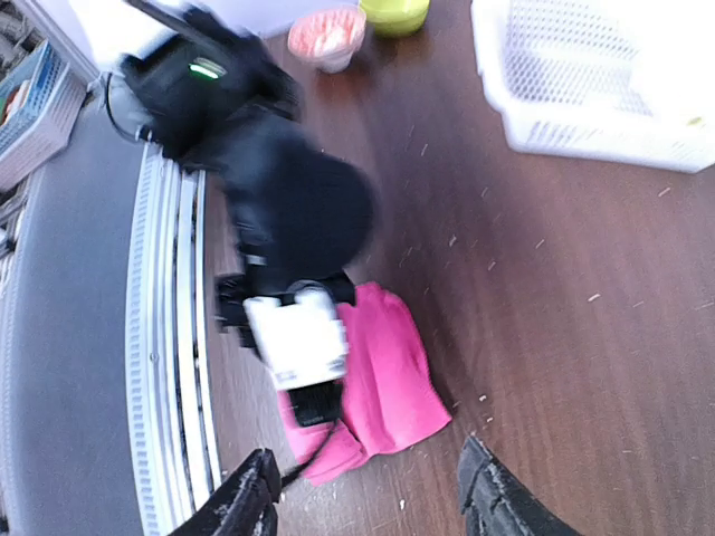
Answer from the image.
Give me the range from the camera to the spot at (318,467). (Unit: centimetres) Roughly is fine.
Maybe 30 cm.
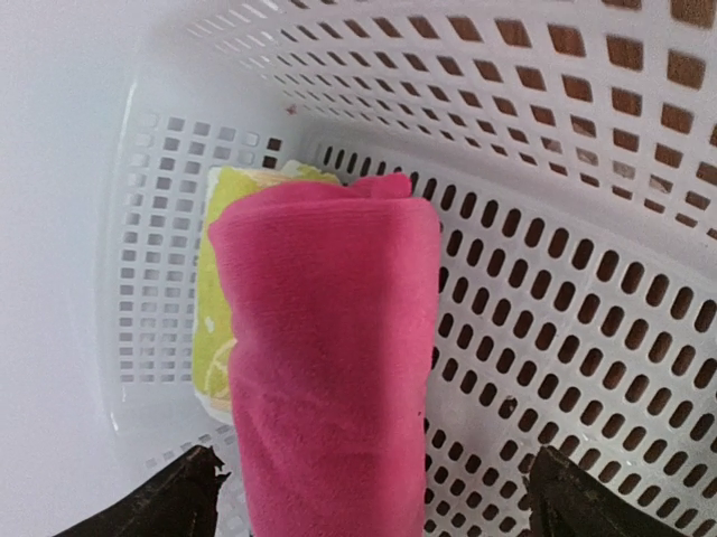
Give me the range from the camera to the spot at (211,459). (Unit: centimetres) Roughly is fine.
Maybe 9 cm.
